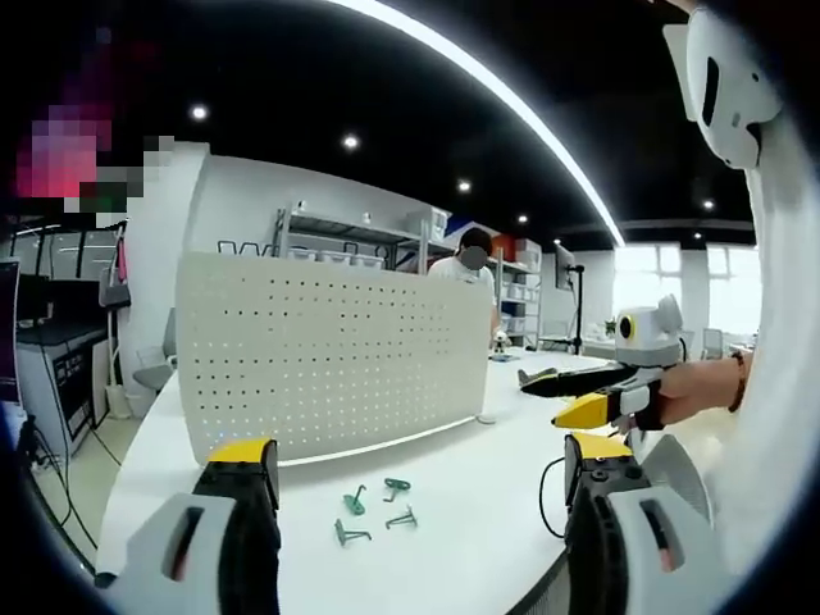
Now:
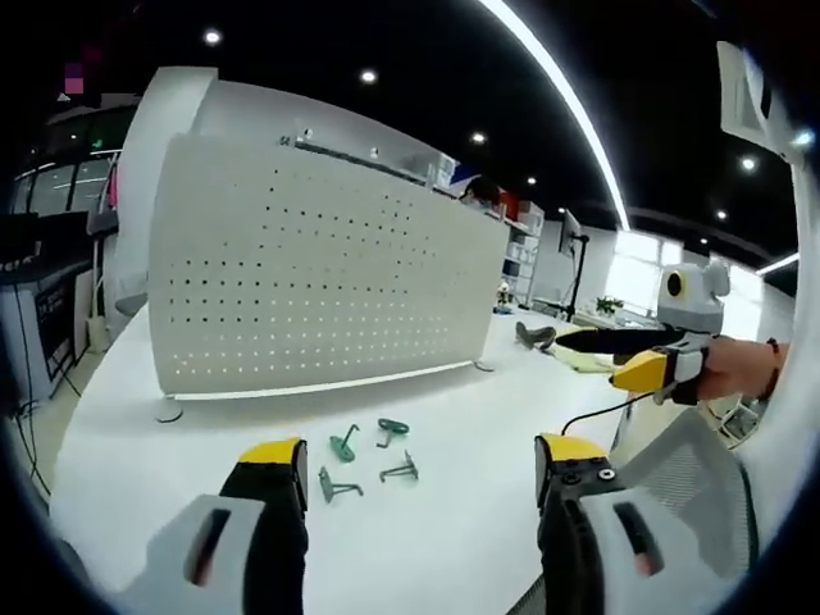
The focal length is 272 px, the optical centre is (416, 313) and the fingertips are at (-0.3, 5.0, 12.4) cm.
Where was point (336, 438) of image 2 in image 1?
[349, 496]
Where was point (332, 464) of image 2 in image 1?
[346, 516]
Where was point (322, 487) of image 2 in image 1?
[338, 534]
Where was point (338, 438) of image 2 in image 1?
[351, 496]
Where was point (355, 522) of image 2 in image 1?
[367, 564]
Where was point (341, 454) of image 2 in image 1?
[353, 508]
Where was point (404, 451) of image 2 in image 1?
[406, 504]
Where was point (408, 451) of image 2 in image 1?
[409, 503]
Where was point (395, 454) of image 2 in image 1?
[399, 506]
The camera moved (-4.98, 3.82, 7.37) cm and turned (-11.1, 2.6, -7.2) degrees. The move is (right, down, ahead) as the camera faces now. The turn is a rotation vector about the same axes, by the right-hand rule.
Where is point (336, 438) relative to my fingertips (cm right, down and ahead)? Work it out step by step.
Match in image 1: (349, 496)
Lens distortion: too large to triangulate
Estimated depth: about 31.1 cm
Right of the camera: about -10.3 cm
Down from the camera: about 16.1 cm
Offset = (right, down, depth) - fingertips = (-10.3, 16.1, 31.1) - (-0.3, 5.0, 12.4) = (-10.0, 11.1, 18.7) cm
Would the fingertips close on that exact spot? no
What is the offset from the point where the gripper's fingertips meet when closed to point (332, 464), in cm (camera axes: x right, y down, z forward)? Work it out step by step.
Match in image 1: (346, 516)
Lens distortion: too large to triangulate
Estimated depth: about 27.6 cm
Right of the camera: about -10.1 cm
Down from the camera: about 18.0 cm
Offset = (right, down, depth) - fingertips = (-10.1, 18.0, 27.6) - (-0.3, 5.0, 12.4) = (-9.8, 13.0, 15.2) cm
Would the fingertips close on that exact spot? no
